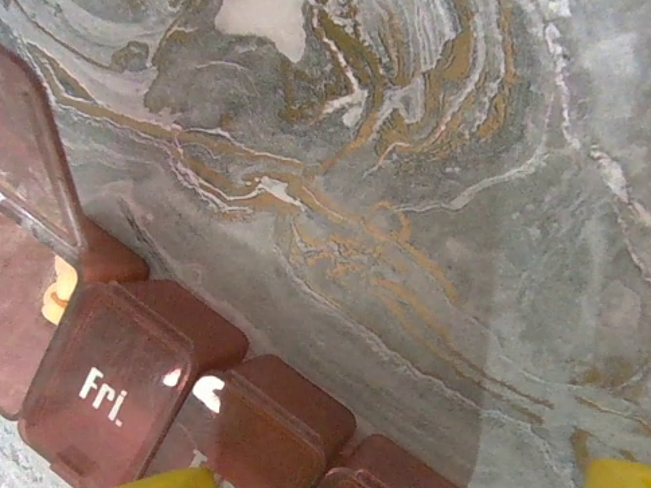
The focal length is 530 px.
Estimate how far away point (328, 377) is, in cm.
11.2
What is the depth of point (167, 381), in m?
0.095
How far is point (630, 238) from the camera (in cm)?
9.5
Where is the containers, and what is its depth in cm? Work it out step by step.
Location: (164, 410)
Endpoints: (45, 456), (187, 292)
Size in the image = sqrt((187 - 45)^2 + (456 - 292)^2) = 217 px
True size: about 4.2 cm
Depth = focal length * true size / size in the image = 530 * 4.2 / 217 = 10.3 cm
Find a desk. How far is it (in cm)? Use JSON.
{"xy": [541, 168], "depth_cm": 9.8}
